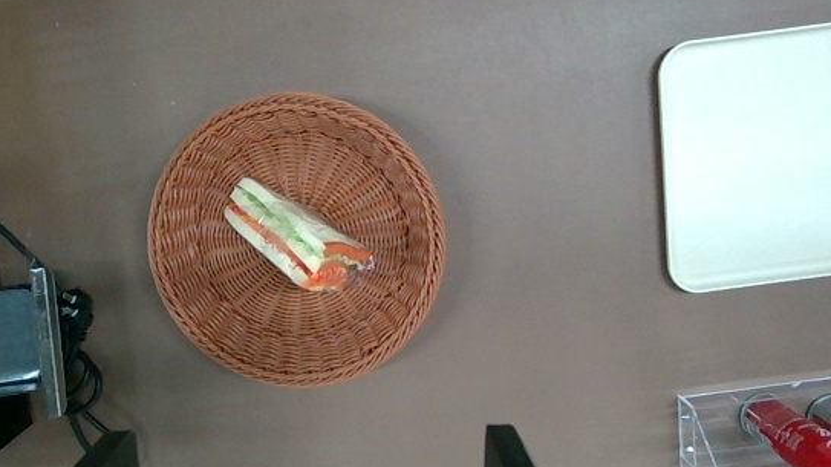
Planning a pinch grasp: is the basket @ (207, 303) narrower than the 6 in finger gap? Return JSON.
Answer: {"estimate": false}
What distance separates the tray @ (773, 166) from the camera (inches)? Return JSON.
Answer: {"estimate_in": 24.7}
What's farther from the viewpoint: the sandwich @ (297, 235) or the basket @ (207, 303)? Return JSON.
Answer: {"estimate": "basket"}
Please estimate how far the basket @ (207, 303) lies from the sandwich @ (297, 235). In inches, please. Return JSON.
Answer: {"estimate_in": 6.3}
